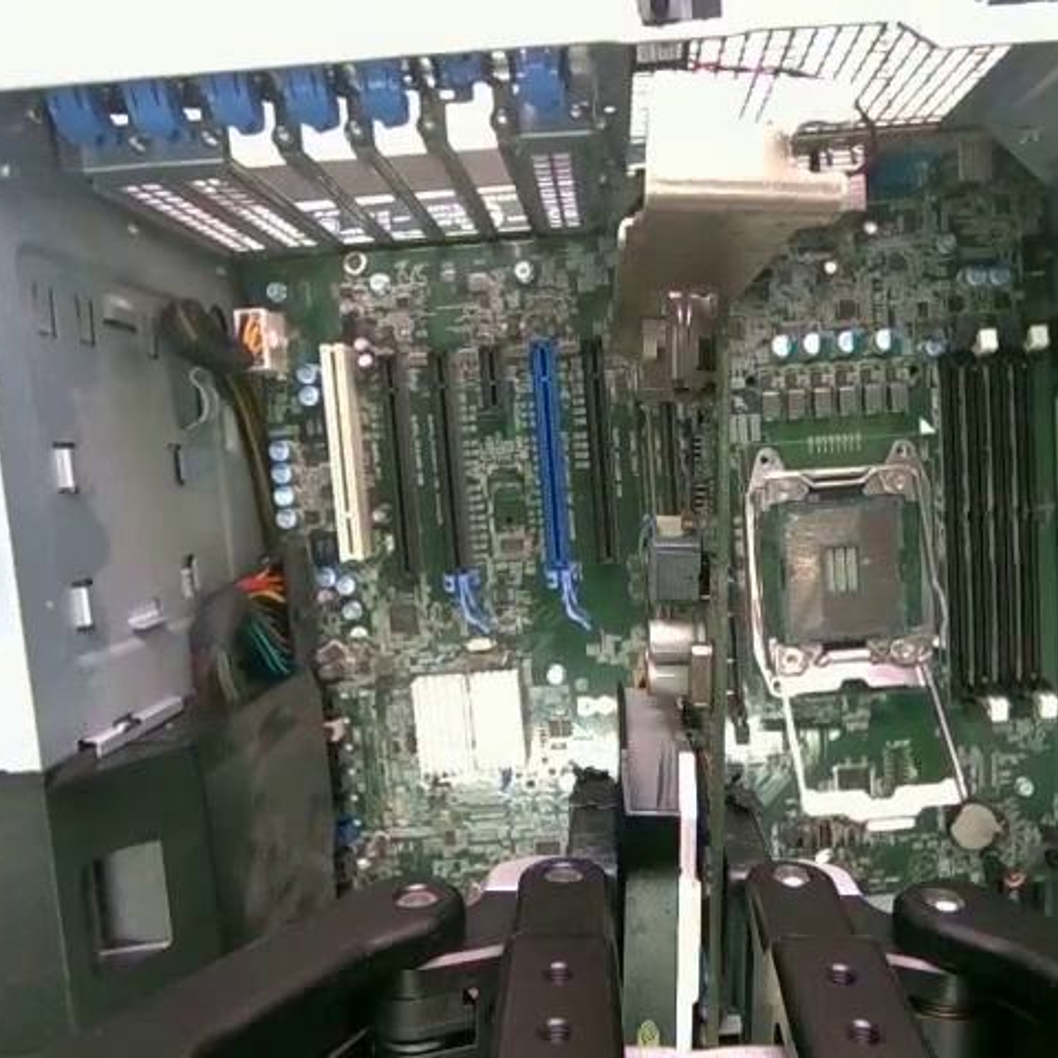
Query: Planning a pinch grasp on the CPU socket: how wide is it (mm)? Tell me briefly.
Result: About 78 millimetres.
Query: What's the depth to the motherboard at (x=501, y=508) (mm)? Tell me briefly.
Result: 357 millimetres or so.
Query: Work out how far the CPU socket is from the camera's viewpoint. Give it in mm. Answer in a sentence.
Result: Its depth is about 356 millimetres.
